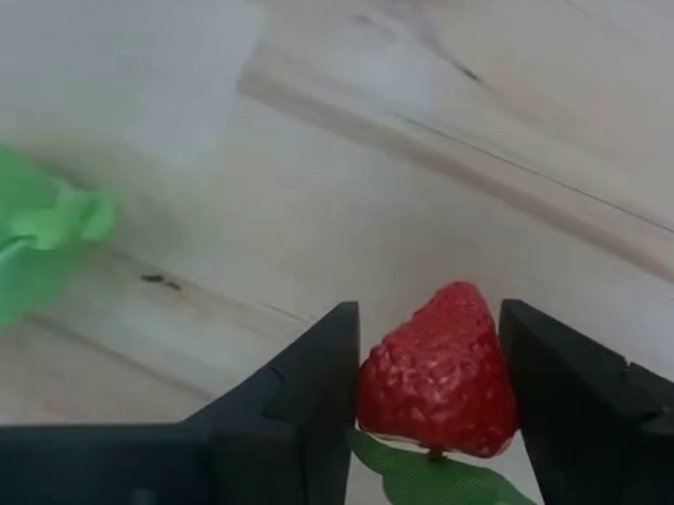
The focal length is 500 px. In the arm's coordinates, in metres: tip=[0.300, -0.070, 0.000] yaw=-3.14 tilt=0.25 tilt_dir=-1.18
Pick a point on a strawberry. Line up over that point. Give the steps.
Strawberry: pixel (437, 400)
Spot straight below the gripper: (431, 318)
Gap right in the image ~ 0.002 m
Gap up in the image ~ -0.005 m
Image right, in the arm's axes = (cos(yaw), sin(yaw)) = (cos(-3.14), sin(-3.14)) = (-1.000, -0.002)
Image up, in the arm's axes = (-sin(yaw), cos(yaw)) = (0.002, -1.000)
Move = gap right * image right + gap up * image up = 0.002 * (-1.000, -0.002) + (-0.005) * (0.002, -1.000) = (-0.002, 0.005) m
Goal = tip + move = (0.300, -0.070) + (-0.002, 0.005) = (0.298, -0.065) m
Distance to move = sqrt((-0.002)**2 + 0.005**2) = 0.005 m
Lined up before the move (within 0.02 m)? 0.005 < 0.02, so yes
